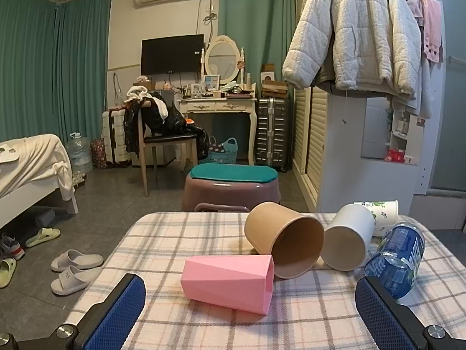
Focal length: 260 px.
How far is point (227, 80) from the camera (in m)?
2.447
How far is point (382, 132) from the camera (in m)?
1.351
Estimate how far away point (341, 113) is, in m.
1.165
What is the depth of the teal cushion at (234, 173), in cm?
92.3
